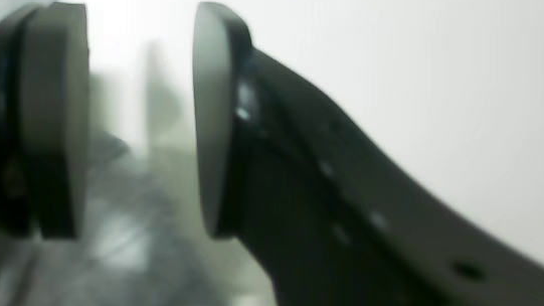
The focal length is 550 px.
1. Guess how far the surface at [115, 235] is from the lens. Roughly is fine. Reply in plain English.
About 17 centimetres.
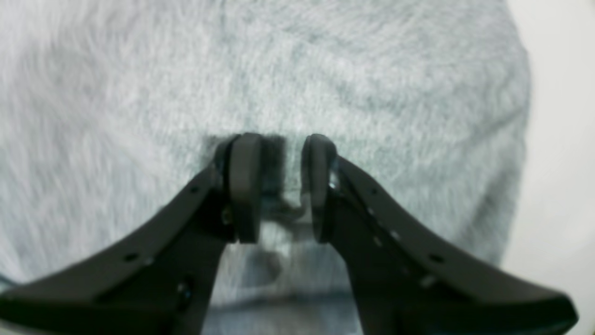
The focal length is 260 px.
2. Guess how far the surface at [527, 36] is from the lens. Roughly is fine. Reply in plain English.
About 11 centimetres.
